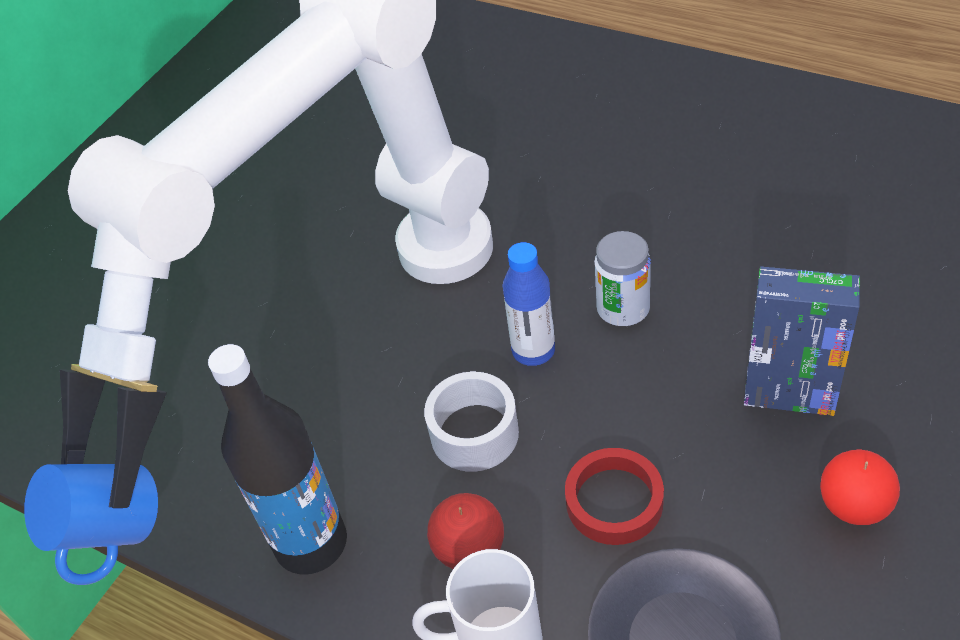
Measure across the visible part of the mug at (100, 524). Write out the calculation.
Physical size ≈ 11.1 cm
Opposite edges: (26, 524), (153, 524)
Apparent size = 153 - 26 = 127 px
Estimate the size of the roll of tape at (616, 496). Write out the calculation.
Physical size ≈ 9.6 cm
Opposite edges: (565, 496), (663, 496)
Apparent size = 663 - 565 = 98 px
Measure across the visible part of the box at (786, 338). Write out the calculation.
Physical size ≈ 9.2 cm
Opposite edges: (752, 334), (849, 346)
Apparent size = √((849 - 752)² + (346 - 334)²) = 98 px
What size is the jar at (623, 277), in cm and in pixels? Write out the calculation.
Physical size ≈ 10.9 cm
Opposite edges: (623, 231), (623, 325)
Apparent size = 325 - 231 = 94 px
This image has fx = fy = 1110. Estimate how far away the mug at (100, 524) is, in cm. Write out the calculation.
Distance = focal length · physical size / apparent size = 1110 · 11.1 / 127 = 97.0 cm
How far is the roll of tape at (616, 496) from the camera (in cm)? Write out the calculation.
Distance = focal length · physical size / apparent size = 1110 · 9.6 / 98 = 108.7 cm
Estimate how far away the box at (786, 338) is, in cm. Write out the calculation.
Distance = focal length · physical size / apparent size = 1110 · 9.2 / 98 = 104.2 cm
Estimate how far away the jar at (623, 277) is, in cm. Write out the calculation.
Distance = focal length · physical size / apparent size = 1110 · 10.9 / 94 = 128.7 cm
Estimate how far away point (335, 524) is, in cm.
108.3
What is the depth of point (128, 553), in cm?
114.1
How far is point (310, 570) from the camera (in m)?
1.097
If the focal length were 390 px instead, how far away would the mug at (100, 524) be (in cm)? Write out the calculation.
Distance = focal length · physical size / apparent size = 390 · 11.1 / 127 = 34.1 cm
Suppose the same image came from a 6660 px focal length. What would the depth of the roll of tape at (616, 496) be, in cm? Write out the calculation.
Distance = focal length · physical size / apparent size = 6660 · 9.6 / 98 = 652.4 cm
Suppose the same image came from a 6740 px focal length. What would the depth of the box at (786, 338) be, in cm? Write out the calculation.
Distance = focal length · physical size / apparent size = 6740 · 9.2 / 98 = 632.7 cm
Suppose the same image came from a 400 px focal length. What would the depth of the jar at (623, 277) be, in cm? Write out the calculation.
Distance = focal length · physical size / apparent size = 400 · 10.9 / 94 = 46.4 cm
